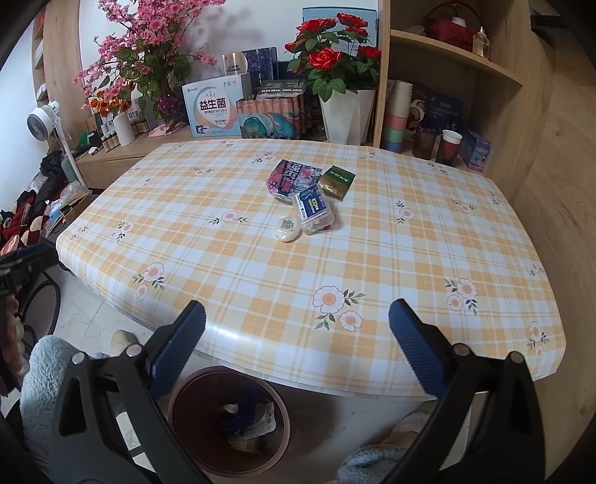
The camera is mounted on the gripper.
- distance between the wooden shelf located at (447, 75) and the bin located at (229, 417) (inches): 53.0
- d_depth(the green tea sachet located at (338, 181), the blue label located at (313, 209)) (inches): 4.0
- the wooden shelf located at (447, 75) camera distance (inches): 22.5
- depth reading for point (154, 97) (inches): 33.2
